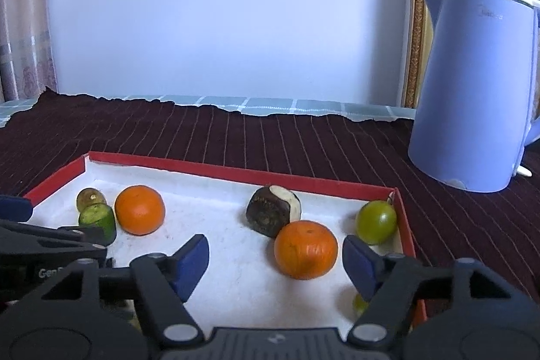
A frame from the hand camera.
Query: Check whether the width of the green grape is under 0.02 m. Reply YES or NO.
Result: NO
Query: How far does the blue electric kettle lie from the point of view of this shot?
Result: 0.284 m
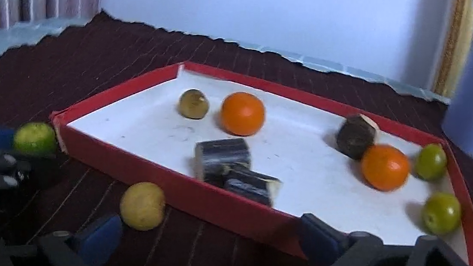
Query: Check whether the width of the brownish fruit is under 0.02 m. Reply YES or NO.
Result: NO
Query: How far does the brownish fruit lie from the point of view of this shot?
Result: 0.309 m
